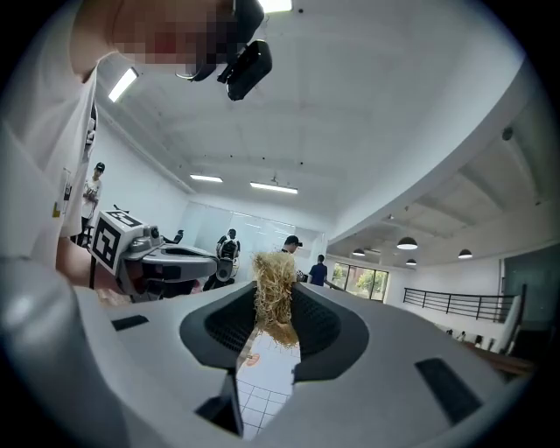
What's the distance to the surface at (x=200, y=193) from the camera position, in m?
5.068
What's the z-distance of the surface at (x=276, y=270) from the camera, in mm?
98
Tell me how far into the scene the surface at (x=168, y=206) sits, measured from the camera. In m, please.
4.276
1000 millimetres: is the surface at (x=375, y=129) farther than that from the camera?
Yes.
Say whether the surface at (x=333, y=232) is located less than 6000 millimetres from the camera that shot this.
Yes.
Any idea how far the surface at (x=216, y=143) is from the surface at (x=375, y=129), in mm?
3857
